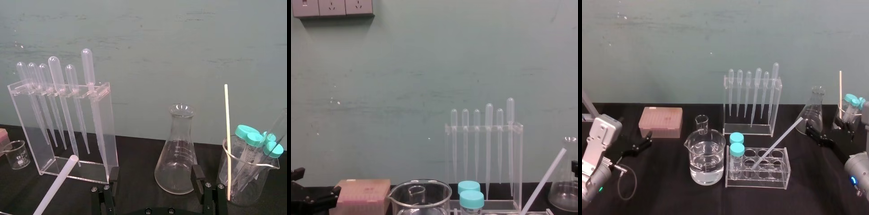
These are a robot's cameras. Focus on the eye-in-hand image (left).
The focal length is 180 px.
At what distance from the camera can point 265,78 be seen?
1.907 ft

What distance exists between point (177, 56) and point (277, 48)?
0.305 meters

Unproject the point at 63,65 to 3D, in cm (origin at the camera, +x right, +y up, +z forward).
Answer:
(-33.1, 18.0, 70.6)

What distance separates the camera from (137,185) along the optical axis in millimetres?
329

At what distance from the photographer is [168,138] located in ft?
0.964

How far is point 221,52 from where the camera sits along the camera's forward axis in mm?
573

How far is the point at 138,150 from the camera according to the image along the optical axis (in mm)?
420

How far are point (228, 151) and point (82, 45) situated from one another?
606mm

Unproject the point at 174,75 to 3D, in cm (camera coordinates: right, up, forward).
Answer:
(10.4, 12.6, 63.7)

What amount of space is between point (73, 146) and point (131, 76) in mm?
413

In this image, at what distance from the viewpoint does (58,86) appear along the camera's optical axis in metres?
0.262

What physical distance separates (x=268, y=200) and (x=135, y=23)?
0.581 meters

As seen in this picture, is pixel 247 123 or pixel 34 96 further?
pixel 247 123

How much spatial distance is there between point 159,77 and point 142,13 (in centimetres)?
22.1

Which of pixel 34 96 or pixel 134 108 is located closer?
pixel 34 96

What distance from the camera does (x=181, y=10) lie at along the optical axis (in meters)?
0.544

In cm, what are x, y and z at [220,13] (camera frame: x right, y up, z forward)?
(22.7, 29.3, 52.6)

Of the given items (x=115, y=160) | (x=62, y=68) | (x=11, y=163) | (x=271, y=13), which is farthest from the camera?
(x=62, y=68)

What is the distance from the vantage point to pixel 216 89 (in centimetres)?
62.9

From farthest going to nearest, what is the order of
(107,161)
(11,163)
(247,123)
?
(247,123) → (11,163) → (107,161)

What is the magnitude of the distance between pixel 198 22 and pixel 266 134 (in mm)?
427

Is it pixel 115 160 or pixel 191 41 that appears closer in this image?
pixel 115 160

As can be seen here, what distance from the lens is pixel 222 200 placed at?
0.138 meters
